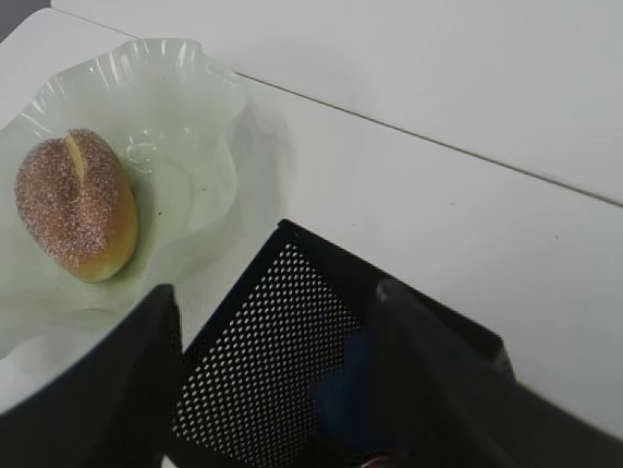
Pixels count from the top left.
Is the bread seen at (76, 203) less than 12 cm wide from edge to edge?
yep
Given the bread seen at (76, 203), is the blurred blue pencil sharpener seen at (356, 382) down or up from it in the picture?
down
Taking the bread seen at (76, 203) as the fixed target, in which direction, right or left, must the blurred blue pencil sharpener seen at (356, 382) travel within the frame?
left
